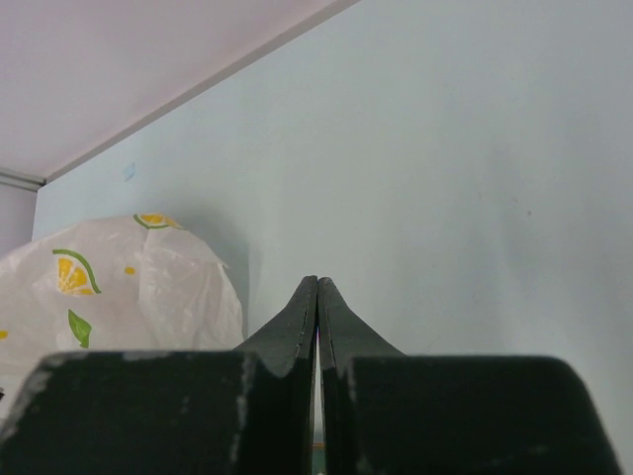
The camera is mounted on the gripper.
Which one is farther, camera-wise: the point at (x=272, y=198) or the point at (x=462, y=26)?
The point at (x=272, y=198), I'd say.
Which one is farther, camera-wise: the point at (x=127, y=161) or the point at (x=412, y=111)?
The point at (x=127, y=161), I'd say.
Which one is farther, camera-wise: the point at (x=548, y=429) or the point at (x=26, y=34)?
The point at (x=26, y=34), I'd say.
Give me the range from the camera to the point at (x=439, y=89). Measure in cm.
Somewhere near 37.3 centimeters.
